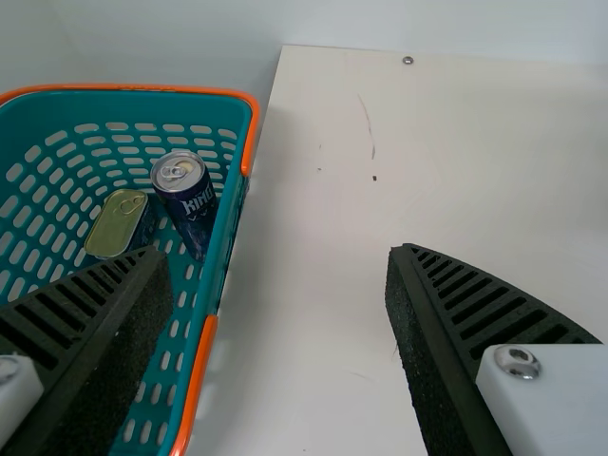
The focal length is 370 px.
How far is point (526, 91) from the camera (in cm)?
45.6
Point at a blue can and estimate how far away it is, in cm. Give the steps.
Location: (180, 176)
Edges: (169, 215), (214, 193)
Span in the image = sqrt((214 - 169)^2 + (215 - 193)^2) = 50 px
Real span: about 5.2 cm
Distance = focal length * real span / span in the image = 370 * 5.2 / 50 = 38.5 cm
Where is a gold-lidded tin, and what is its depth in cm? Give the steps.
Location: (123, 227)
Edges: (99, 214), (150, 240)
Span in the image = sqrt((150 - 99)^2 + (240 - 214)^2) = 57 px
Real span: about 7.1 cm
Distance = focal length * real span / span in the image = 370 * 7.1 / 57 = 46.1 cm
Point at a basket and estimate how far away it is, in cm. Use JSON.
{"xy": [79, 142], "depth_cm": 44.2}
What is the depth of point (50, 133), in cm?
41.5
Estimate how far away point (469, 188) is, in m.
0.378
